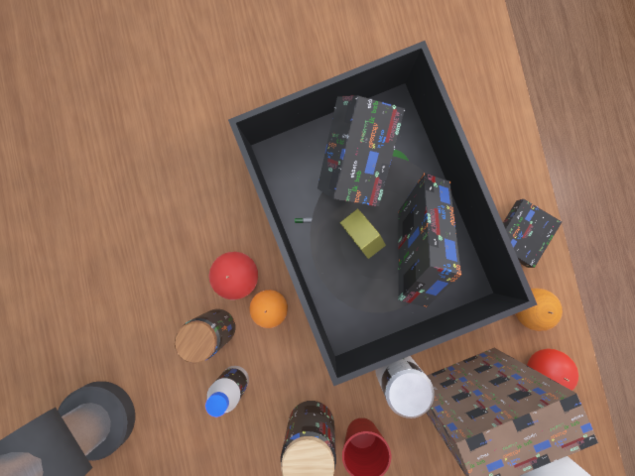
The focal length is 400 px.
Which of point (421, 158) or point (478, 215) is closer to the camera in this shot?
point (478, 215)

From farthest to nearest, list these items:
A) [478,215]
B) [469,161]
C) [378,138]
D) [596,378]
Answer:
[596,378], [478,215], [469,161], [378,138]

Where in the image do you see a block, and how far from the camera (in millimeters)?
(363, 233), 553 millimeters

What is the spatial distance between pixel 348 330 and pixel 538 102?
3.634ft

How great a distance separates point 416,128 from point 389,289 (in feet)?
0.90

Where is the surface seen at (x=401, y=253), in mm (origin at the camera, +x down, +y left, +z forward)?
(22, -121, 574)

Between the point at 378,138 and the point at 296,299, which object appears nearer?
the point at 378,138

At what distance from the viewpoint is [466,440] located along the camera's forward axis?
44.2 centimetres

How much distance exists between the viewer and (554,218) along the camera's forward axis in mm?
641

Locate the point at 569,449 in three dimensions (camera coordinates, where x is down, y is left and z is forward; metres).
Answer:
(0.234, -0.278, 0.439)

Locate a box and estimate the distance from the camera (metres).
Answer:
(530, 231), 0.641 metres

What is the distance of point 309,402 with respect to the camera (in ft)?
2.13

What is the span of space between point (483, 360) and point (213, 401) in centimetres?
41.4

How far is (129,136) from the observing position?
68.8 cm

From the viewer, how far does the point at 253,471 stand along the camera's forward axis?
660 millimetres

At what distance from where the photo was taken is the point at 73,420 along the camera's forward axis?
57.3 centimetres

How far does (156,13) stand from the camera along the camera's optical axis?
695mm

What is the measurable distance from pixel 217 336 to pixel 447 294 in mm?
375

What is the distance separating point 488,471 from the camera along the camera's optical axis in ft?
1.44
